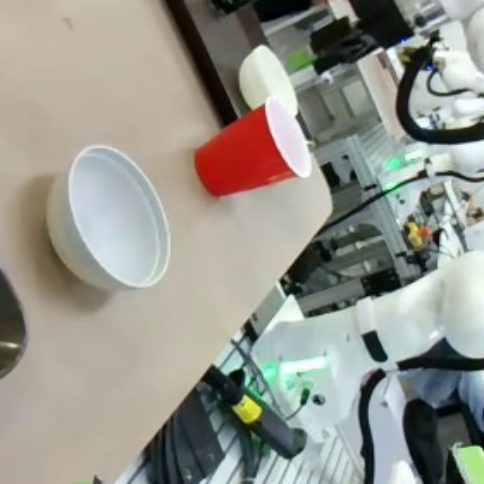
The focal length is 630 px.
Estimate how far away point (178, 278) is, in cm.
58.6
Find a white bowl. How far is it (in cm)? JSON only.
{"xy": [107, 221], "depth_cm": 49.7}
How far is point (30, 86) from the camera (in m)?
0.48
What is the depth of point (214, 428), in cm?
79.9
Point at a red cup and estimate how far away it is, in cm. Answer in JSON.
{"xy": [260, 148], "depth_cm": 64.1}
